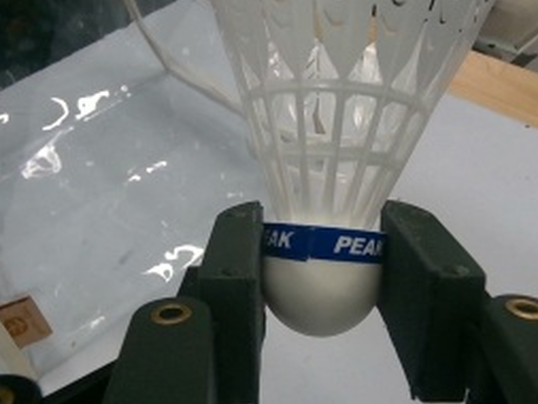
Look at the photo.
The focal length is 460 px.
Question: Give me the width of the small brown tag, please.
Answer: 0.7 in

